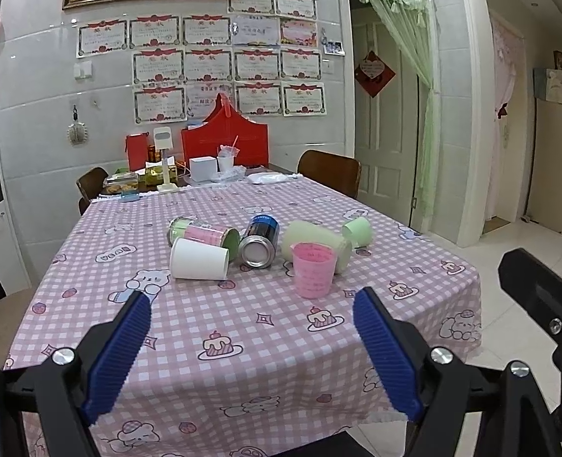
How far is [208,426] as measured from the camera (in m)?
0.342

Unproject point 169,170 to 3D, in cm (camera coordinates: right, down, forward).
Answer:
(-43.6, -22.6, 113.2)

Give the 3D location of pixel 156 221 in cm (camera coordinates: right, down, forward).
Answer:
(-32.4, -1.6, 75.6)

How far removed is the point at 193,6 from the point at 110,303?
1.549 metres

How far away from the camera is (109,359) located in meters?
0.075

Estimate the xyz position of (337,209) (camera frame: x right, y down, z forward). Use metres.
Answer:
(0.159, -0.052, 0.845)

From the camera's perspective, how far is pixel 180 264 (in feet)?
1.526

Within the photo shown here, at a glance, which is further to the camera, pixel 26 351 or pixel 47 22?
pixel 47 22

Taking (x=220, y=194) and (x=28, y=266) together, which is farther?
(x=28, y=266)

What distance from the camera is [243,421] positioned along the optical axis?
38.3cm

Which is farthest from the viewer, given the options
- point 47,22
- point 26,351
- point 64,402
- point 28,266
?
point 28,266

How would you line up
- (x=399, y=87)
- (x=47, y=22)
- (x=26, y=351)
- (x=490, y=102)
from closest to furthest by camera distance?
(x=26, y=351) < (x=47, y=22) < (x=490, y=102) < (x=399, y=87)

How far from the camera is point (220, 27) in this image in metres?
1.352

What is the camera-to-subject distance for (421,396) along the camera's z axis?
0.067 m

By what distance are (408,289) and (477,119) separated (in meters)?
2.102

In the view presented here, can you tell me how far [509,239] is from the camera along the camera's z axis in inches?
90.18

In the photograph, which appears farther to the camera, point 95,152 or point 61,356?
point 95,152

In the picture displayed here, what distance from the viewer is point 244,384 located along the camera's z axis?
31.8 cm

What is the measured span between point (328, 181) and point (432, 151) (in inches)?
58.63

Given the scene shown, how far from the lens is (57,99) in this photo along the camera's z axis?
1.143m

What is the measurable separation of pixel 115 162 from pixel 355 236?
132.5 cm

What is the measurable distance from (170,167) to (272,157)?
2.359 ft

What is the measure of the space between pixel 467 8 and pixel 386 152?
58.86 inches
